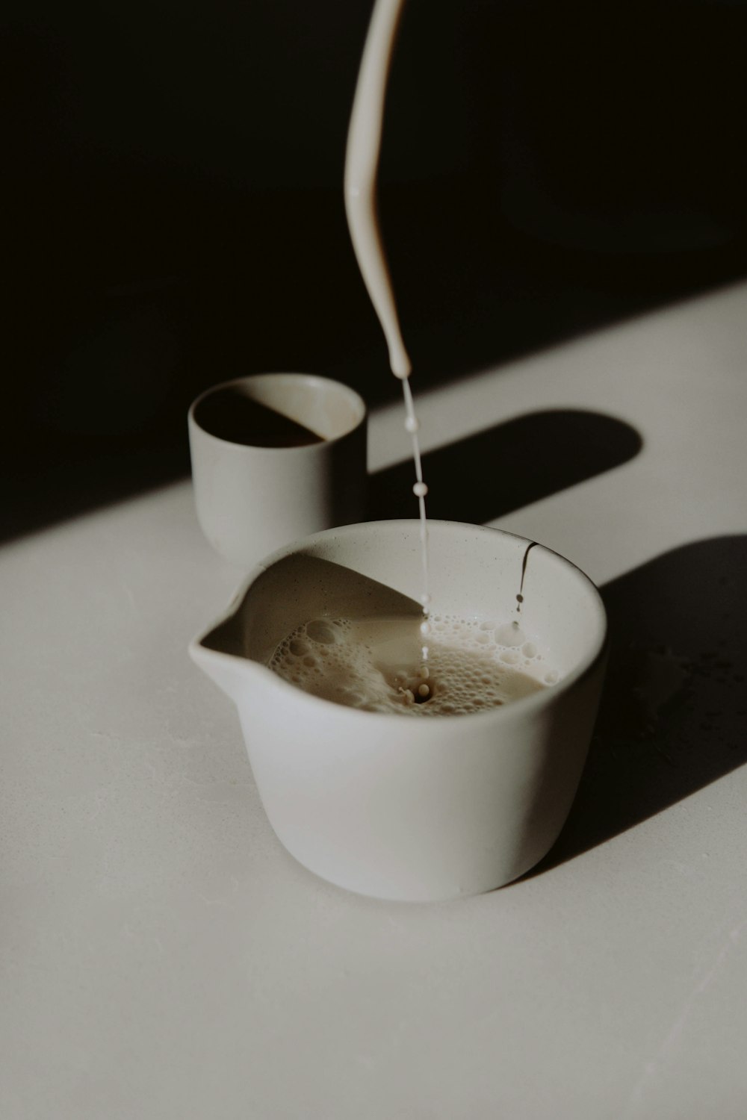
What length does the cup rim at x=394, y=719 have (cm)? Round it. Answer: 11 cm
